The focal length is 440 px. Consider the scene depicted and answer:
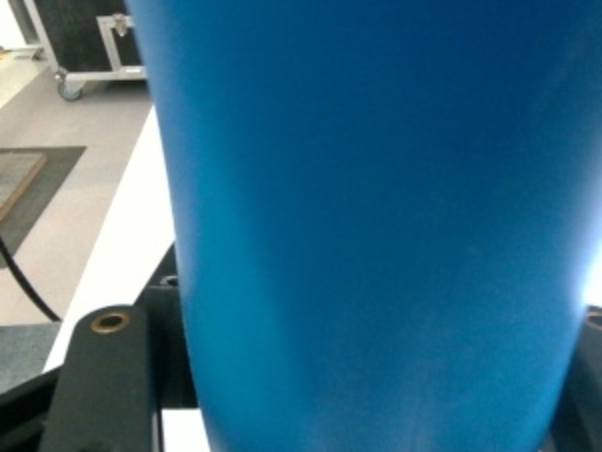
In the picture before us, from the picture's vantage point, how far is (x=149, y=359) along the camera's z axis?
6.6 centimetres

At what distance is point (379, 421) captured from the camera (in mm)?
62

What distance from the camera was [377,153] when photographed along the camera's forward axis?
0.042 m

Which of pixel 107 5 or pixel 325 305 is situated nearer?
pixel 325 305

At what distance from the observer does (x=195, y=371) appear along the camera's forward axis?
0.237 feet

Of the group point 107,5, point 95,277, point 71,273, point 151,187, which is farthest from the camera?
point 107,5

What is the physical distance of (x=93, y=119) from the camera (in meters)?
1.624

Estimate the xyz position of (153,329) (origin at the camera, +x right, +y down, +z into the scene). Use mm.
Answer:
(-26, 18, 77)

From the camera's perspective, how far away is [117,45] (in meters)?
1.535

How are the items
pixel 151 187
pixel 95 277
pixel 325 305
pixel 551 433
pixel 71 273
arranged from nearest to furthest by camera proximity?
pixel 325 305 → pixel 551 433 → pixel 95 277 → pixel 151 187 → pixel 71 273

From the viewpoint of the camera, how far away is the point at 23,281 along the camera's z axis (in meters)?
0.558

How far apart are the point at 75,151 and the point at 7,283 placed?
0.589 m

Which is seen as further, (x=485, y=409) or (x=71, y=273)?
(x=71, y=273)

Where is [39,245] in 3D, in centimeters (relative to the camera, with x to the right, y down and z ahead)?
(-69.7, 5.1, 112.6)

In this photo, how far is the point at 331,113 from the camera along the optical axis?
4.0 cm

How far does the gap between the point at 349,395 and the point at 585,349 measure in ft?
0.133

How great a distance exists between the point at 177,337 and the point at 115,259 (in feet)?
0.623

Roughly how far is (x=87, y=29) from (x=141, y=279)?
161.6cm

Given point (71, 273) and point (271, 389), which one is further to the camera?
point (71, 273)

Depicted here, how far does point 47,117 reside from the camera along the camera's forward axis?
1.640 metres

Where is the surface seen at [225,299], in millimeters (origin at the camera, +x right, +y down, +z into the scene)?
(-10, 10, 57)

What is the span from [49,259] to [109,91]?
98.2 cm

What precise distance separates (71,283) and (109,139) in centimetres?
66.7
